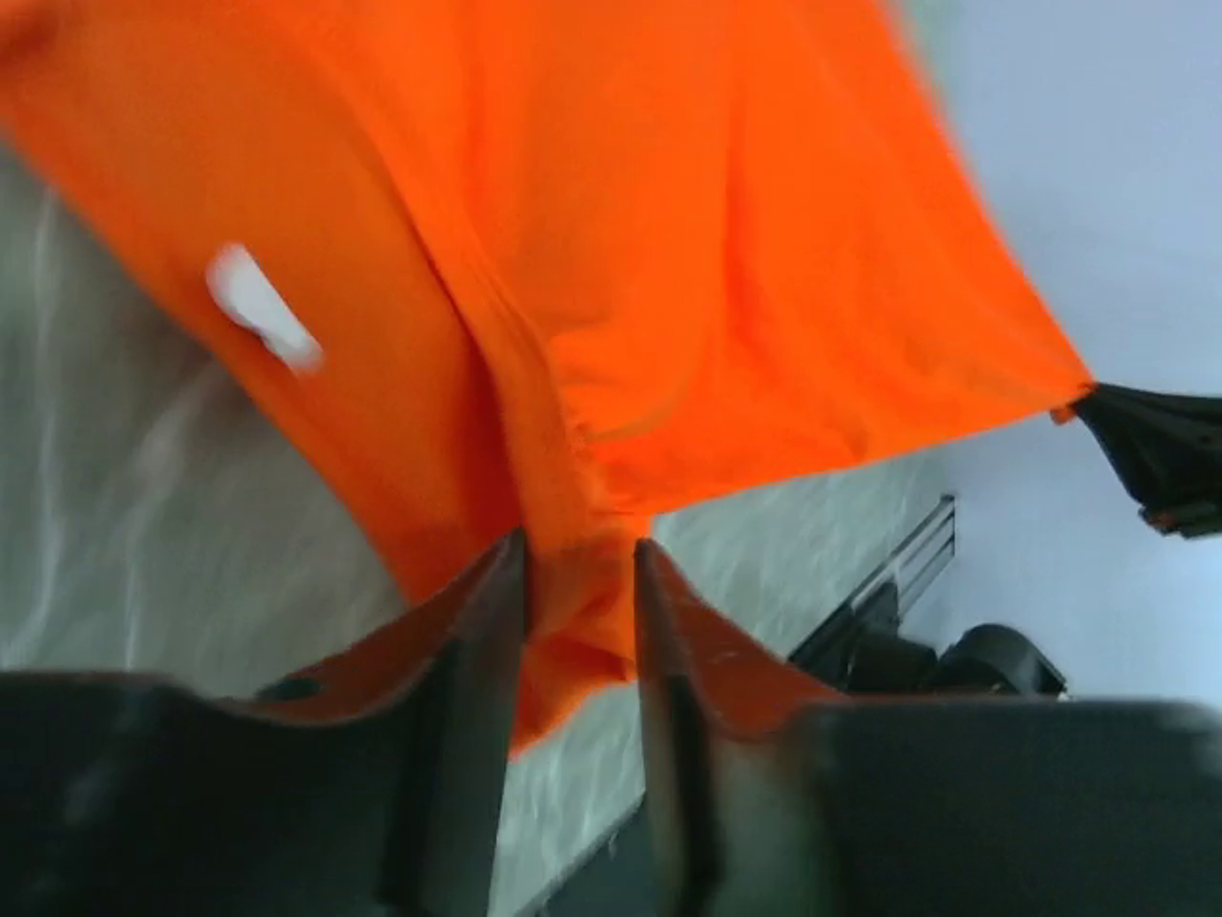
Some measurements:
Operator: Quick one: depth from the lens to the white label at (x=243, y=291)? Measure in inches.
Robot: 7.7 inches
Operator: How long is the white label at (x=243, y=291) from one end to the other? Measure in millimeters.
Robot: 36 millimeters
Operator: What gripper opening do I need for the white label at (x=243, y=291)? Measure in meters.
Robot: 0.012 meters
